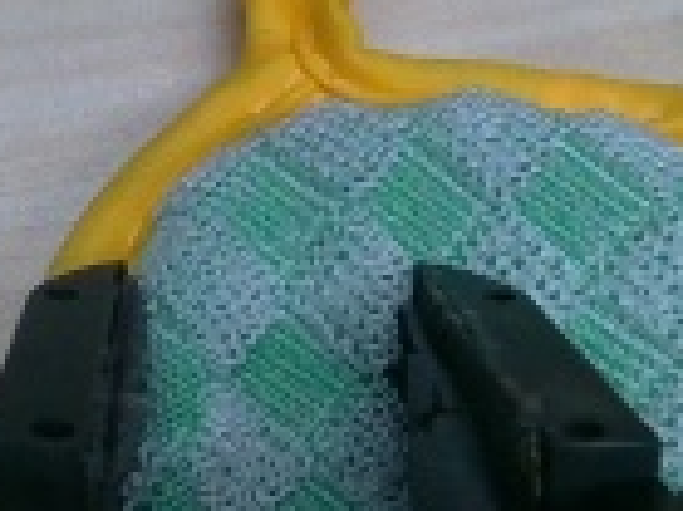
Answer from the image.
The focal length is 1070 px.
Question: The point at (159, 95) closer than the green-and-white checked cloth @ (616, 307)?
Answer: No

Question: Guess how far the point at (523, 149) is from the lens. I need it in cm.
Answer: About 10.3 centimeters from the camera.

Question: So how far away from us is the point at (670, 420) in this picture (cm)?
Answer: About 9.9 centimeters from the camera.

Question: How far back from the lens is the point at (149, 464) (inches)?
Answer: 3.4 inches from the camera.

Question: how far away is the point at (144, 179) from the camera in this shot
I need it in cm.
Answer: It's roughly 11.3 centimeters from the lens.

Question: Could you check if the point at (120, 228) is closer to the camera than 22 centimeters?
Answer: Yes

